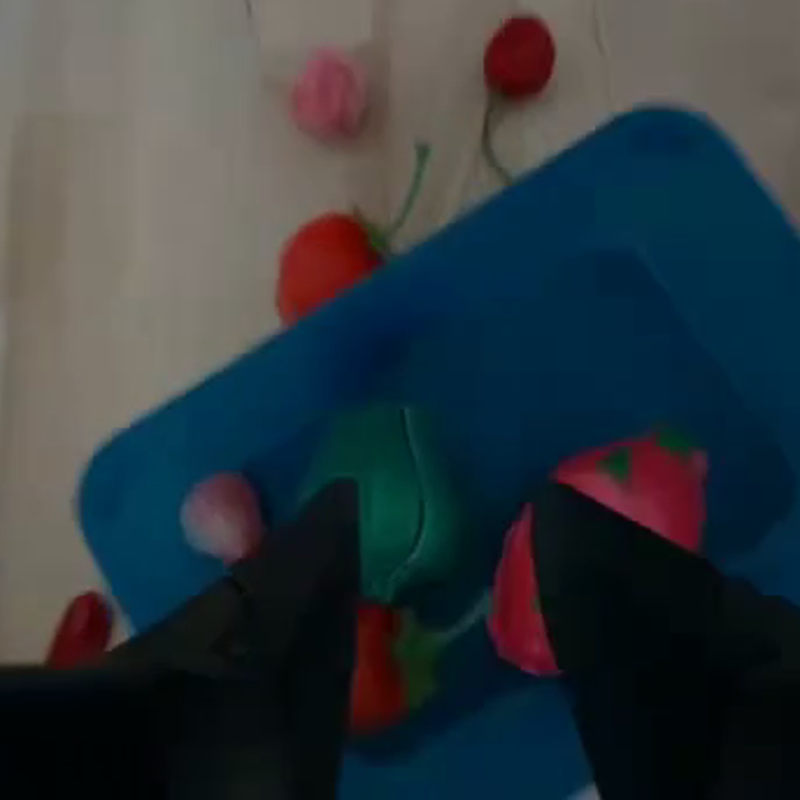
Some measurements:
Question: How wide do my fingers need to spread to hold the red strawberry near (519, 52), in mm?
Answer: Approximately 23 mm.

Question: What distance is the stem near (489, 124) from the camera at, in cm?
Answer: Approximately 25.7 cm.

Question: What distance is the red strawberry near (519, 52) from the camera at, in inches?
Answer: Approximately 9.6 in.

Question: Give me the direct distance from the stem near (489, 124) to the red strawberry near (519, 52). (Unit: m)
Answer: Approximately 0.024 m.

